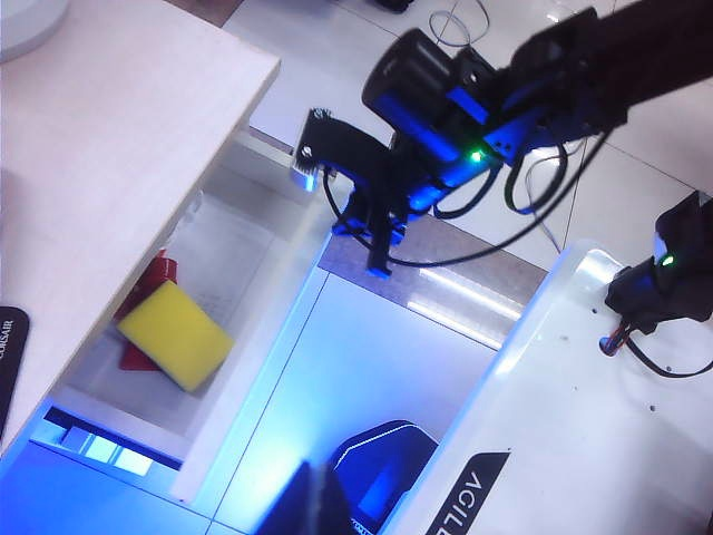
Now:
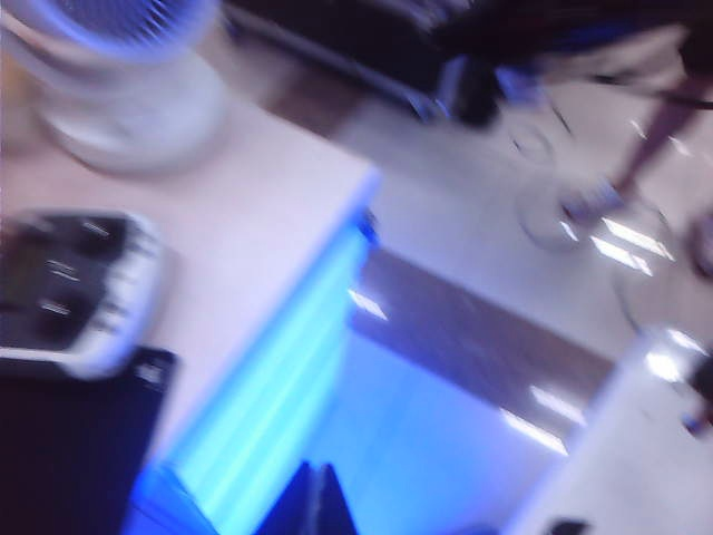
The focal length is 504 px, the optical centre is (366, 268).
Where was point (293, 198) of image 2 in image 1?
[175, 103]
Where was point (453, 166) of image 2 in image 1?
[366, 53]
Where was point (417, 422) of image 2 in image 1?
[333, 329]
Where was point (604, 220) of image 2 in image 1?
hidden
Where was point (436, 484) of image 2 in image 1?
[352, 386]
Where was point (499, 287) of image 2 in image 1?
hidden
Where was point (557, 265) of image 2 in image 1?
hidden
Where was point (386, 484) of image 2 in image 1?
[303, 390]
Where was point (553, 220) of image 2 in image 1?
hidden
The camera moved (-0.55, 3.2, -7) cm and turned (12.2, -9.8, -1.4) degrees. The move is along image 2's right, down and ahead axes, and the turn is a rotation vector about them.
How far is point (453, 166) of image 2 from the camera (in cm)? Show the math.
In image 1: (366, 53)
Lens distortion: small
With the camera's turn undone = (366, 53) rotated by (-12.2, 9.8, 1.4) degrees = (454, 170)
Disparity in y = 170 − 166 = 4 px, too small to triangulate
Depth ≈ 184.8 cm
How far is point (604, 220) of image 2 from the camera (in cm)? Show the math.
In image 1: hidden, so can't triangulate
Depth ≈ 176.7 cm
